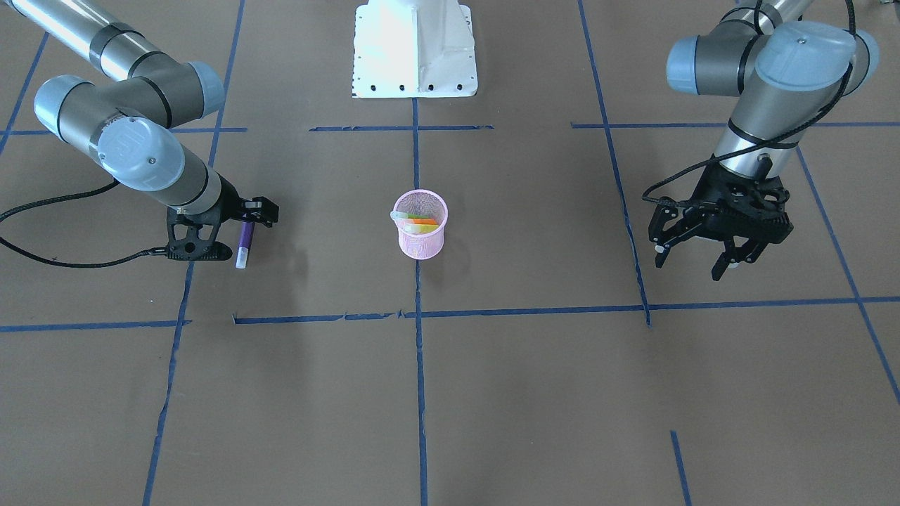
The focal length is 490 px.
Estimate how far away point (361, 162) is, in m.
0.960
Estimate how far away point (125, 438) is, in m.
0.732
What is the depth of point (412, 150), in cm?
97.2
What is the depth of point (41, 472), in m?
0.714
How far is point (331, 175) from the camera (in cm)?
93.9
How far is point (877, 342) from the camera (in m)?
0.849
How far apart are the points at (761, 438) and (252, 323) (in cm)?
85.1
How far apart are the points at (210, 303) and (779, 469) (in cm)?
95.7
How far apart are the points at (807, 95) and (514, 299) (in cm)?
50.1
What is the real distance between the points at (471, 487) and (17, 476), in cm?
66.3
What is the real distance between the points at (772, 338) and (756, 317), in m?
0.043
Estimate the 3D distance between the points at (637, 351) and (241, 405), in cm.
65.1
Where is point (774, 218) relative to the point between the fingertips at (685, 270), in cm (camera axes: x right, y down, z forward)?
0.7, -6.0, -18.0
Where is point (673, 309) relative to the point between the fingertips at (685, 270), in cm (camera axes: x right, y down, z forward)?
5.9, 7.4, 16.5
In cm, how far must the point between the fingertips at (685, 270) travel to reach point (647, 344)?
19.3
